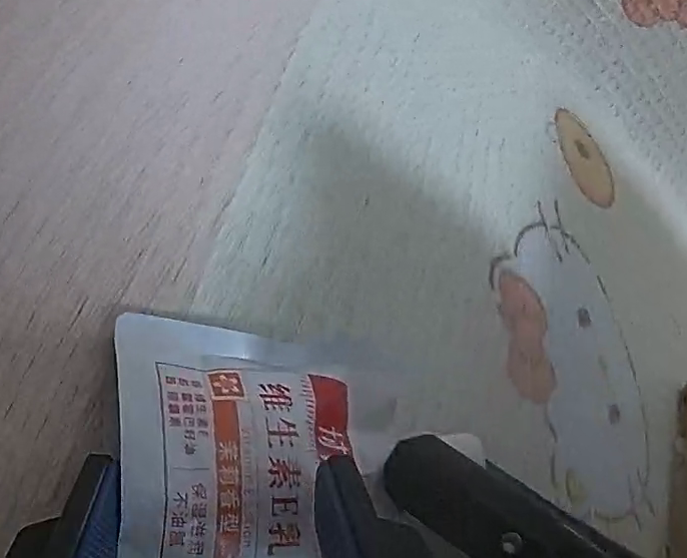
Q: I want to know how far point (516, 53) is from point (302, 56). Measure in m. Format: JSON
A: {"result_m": 0.165}
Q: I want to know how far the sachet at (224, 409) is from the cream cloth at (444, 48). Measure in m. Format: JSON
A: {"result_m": 0.205}
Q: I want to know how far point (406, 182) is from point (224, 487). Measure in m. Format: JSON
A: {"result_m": 0.130}
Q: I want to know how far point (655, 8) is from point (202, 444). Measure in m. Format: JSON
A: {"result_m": 0.338}
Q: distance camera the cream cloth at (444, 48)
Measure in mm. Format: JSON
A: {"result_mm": 268}
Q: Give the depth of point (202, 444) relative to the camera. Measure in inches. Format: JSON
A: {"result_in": 4.8}
